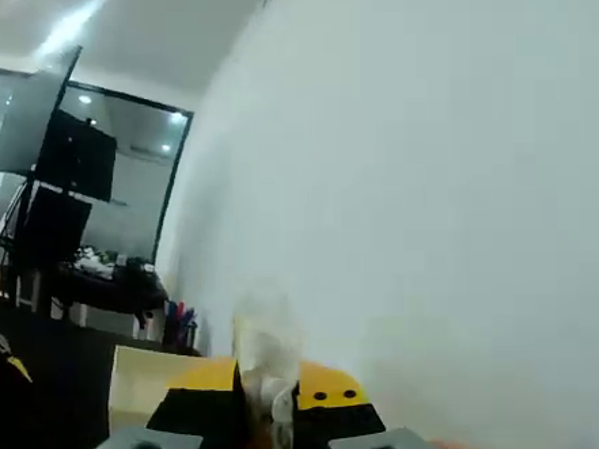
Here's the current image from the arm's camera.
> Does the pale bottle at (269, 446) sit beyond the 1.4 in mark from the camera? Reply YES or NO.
YES.
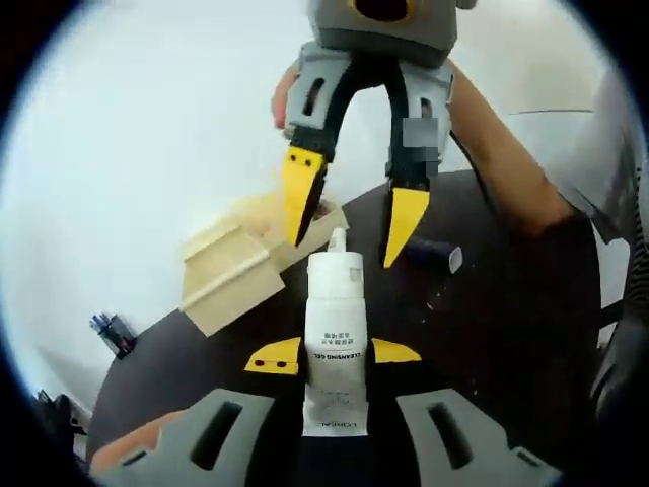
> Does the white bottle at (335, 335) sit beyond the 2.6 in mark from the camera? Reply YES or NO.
YES.
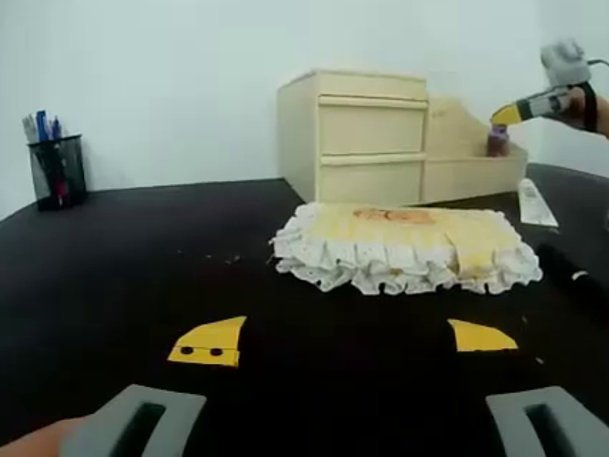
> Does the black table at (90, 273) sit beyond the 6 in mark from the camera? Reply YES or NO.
YES.
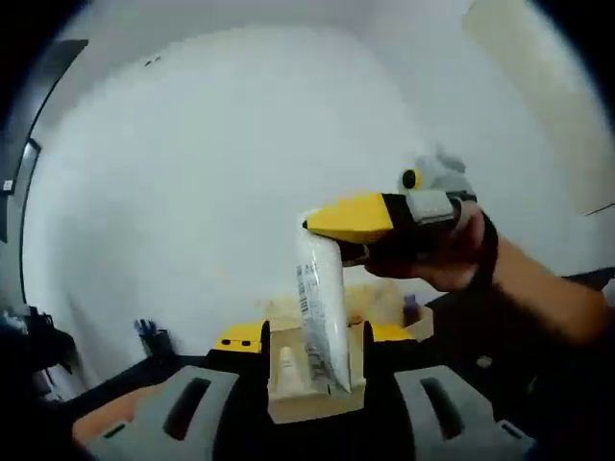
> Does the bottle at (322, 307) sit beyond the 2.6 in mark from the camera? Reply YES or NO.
YES.
